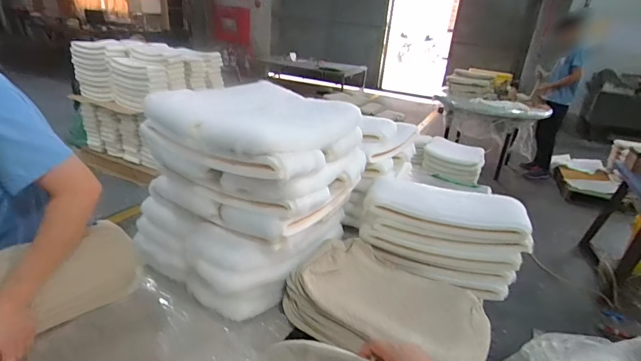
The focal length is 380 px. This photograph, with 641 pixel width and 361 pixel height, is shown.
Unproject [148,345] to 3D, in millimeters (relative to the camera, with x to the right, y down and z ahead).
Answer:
(-429, 412, 958)

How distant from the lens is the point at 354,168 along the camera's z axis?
47.23 inches

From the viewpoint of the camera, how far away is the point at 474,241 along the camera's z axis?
44.43 inches

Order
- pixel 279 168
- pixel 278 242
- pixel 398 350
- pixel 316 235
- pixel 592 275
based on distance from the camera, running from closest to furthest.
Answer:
pixel 398 350 → pixel 279 168 → pixel 278 242 → pixel 316 235 → pixel 592 275

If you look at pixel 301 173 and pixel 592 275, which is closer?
pixel 301 173

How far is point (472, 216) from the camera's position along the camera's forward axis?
1185 millimetres

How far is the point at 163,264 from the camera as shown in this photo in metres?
1.09

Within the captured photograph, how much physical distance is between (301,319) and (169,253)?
0.41 meters

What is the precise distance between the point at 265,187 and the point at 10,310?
56.9 centimetres

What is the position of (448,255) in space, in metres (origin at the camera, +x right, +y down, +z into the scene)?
(0.387, 0.228, 1.162)

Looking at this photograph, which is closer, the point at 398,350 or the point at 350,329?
the point at 398,350

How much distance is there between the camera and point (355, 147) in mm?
1188

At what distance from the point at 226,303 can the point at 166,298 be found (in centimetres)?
21.7

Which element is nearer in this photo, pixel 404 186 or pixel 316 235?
pixel 316 235

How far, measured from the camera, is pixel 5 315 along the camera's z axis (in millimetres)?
772

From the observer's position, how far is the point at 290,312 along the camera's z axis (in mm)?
1009

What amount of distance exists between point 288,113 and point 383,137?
540 millimetres

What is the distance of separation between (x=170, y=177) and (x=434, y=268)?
2.670 ft

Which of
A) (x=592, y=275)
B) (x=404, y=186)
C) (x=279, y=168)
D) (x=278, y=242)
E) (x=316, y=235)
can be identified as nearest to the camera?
(x=279, y=168)

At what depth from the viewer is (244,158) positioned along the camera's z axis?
82.4 cm

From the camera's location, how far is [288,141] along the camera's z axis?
1015 mm

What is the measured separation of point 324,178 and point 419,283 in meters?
0.40

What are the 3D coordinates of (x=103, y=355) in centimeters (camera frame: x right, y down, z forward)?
(-51.2, 41.3, 90.5)
